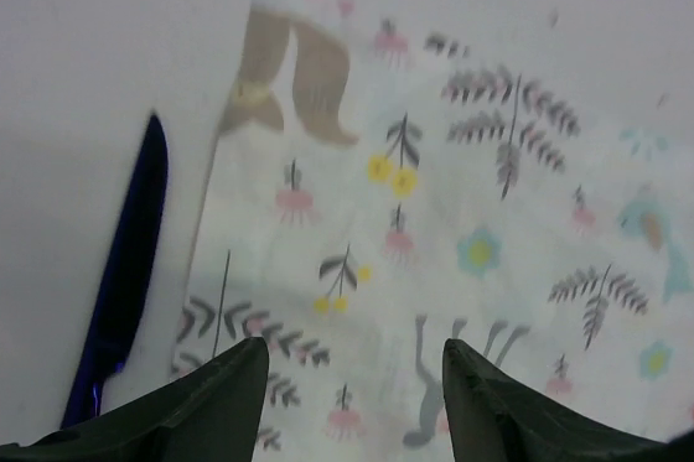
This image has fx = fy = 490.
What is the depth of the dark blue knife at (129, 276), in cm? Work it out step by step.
Actual size ≈ 1.9 cm
Endpoints: (105, 270), (149, 282)
Apparent size = √((149 - 105)² + (282 - 270)²) = 46 px
Distance = focal length × actual size / apparent size = 490 × 1.9 / 46 = 20.2 cm
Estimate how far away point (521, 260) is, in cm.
26.8
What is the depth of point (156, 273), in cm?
22.0
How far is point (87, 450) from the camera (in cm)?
6.4
